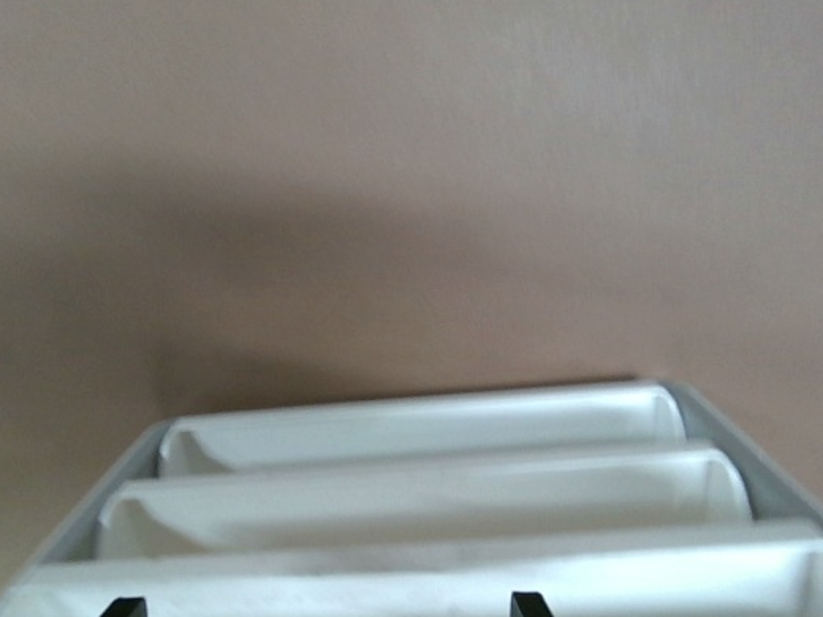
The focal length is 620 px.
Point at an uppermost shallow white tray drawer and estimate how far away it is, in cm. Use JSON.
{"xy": [630, 412], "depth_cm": 29.5}
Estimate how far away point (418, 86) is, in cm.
27.0
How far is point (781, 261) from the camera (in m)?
0.290
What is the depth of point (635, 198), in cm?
28.3
